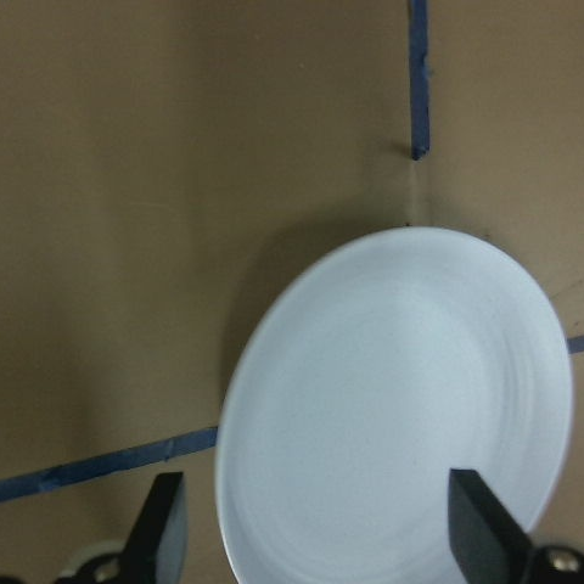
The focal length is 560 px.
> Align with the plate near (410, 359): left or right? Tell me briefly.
Right!
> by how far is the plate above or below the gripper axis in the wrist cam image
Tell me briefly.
Roughly 1 centimetre up.
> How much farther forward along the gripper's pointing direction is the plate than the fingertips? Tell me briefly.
13 centimetres forward.
